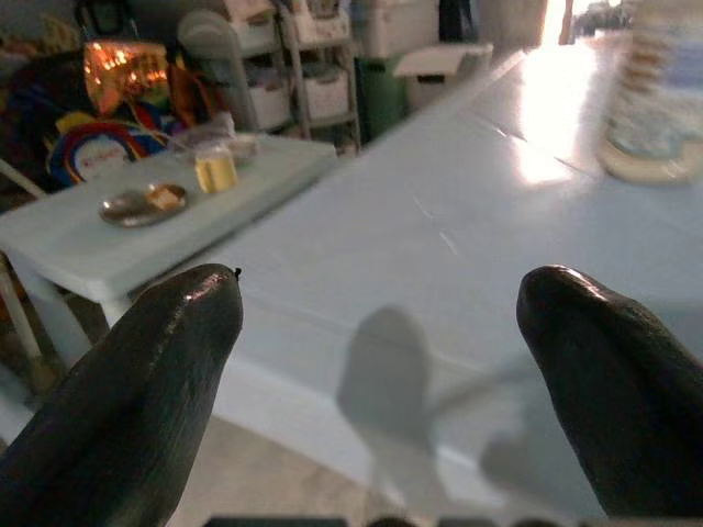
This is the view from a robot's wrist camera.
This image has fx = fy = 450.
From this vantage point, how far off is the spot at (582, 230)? 8.9 inches
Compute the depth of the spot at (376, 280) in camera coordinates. 7.9 inches
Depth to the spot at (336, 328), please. 7.0 inches
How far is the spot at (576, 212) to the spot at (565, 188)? 1.3 inches
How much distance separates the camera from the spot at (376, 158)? 13.3 inches
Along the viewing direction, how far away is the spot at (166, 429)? 2.6 inches
